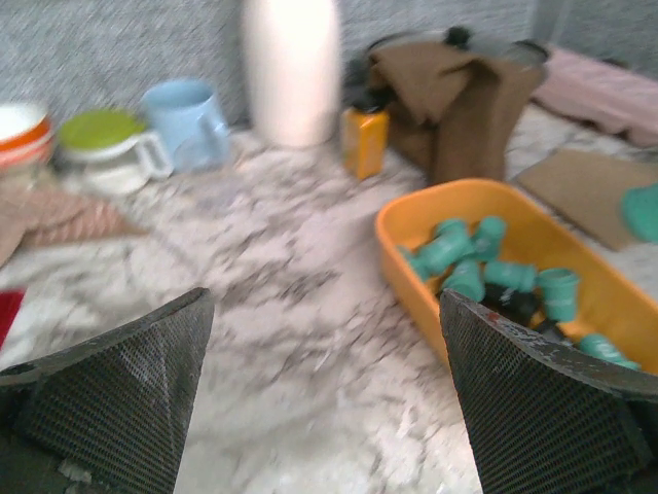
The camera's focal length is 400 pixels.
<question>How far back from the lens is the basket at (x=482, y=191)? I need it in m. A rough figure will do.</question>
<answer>0.42</answer>
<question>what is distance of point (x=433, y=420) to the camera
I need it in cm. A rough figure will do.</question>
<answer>31</answer>
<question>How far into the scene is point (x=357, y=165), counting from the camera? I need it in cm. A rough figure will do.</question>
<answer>51</answer>
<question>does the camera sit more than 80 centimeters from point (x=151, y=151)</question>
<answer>No</answer>
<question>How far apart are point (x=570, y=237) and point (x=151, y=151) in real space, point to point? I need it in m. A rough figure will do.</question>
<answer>0.46</answer>
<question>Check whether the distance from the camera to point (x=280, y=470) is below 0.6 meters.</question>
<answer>Yes</answer>
